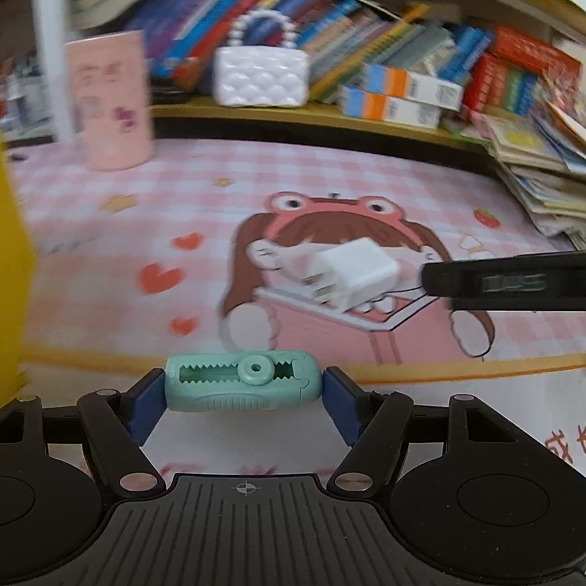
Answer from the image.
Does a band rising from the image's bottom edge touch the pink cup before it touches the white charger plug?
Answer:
No
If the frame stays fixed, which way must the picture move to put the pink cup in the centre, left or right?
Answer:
Right
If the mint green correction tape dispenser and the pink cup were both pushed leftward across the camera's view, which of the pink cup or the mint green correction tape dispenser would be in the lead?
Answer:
The pink cup
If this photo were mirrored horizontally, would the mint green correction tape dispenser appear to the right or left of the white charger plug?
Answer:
Right
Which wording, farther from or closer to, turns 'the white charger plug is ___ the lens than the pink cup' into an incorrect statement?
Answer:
Farther from
